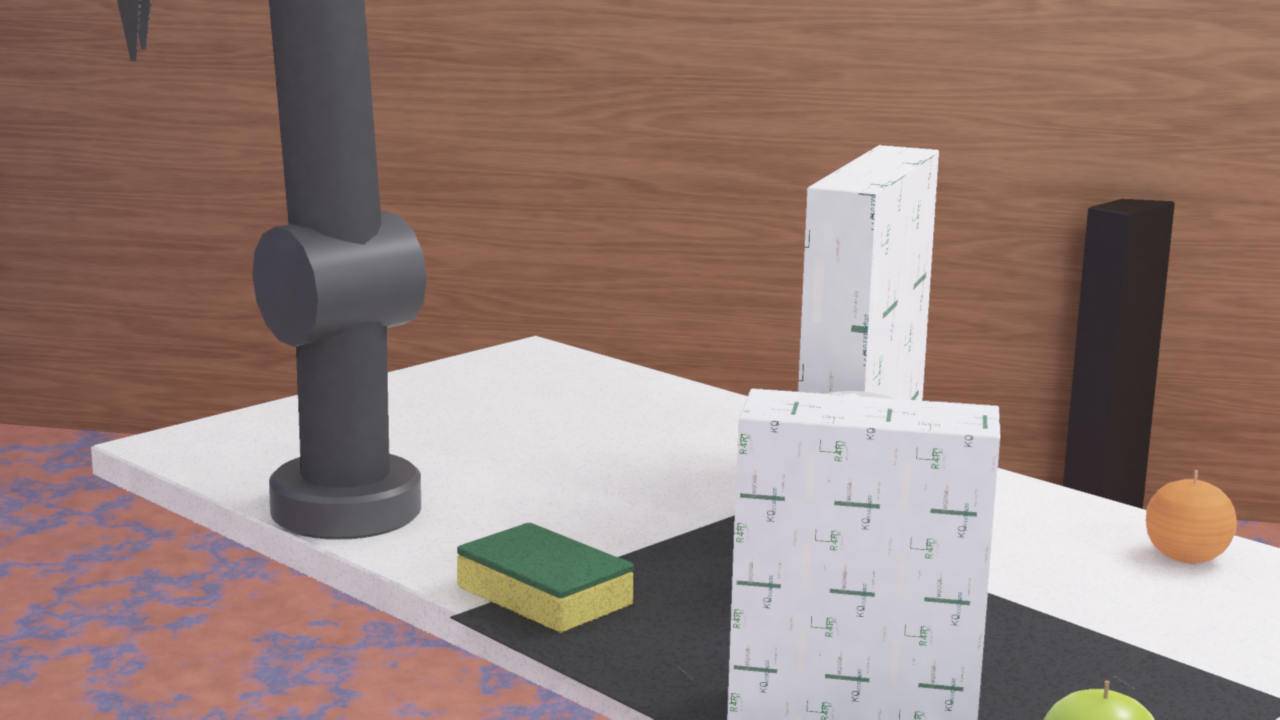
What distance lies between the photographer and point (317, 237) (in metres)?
1.326

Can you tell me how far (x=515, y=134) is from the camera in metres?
3.908

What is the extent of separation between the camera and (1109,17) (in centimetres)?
362.3

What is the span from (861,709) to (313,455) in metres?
0.520

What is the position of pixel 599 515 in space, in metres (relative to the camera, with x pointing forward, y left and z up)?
(1.434, 0.033, -0.126)

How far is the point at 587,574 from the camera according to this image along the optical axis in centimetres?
123.4

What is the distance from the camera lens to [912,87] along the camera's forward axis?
3.731 meters

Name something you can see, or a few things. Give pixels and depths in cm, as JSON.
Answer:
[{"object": "box", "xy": [860, 557], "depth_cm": 103.8}]

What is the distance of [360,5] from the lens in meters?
1.321

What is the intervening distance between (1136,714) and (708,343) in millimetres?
2986

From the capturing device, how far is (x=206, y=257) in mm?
4117

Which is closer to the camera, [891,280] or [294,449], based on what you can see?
[891,280]

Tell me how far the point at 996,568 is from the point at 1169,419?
2.633m

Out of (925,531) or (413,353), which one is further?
(413,353)

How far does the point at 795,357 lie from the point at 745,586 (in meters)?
2.897

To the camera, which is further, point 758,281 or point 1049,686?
point 758,281

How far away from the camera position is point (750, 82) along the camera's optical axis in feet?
12.425

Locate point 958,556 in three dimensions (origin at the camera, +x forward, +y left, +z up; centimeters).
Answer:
(102.7, -18.4, -11.4)
